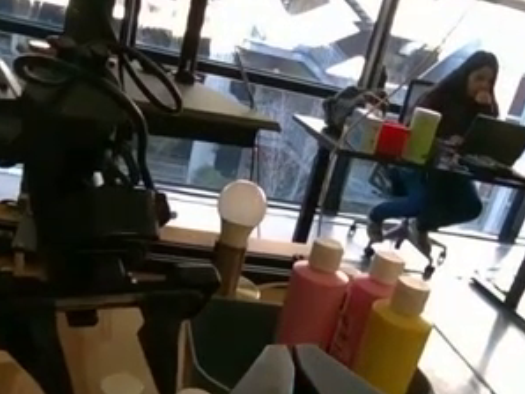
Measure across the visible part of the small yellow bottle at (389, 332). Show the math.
Physical size ~ 4.6 cm
Opposite edges: (367, 324), (423, 346)
Apparent size = sqrt((423 - 367)**2 + (346 - 324)**2) = 60 px
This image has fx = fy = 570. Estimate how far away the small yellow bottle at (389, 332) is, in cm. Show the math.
Depth = focal length * physical size / apparent size = 570 * 4.6 / 60 = 43.7 cm
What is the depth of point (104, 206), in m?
0.358
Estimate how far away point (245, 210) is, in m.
0.668
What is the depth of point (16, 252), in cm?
69.4
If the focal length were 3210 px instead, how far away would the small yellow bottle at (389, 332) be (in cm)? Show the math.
Depth = focal length * physical size / apparent size = 3210 * 4.6 / 60 = 246.1 cm
